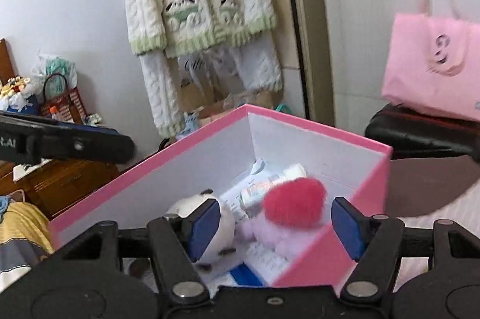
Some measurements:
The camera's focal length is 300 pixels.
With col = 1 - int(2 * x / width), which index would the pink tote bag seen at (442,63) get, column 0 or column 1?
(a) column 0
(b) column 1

a

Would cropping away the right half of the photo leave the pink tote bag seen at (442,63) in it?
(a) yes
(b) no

b

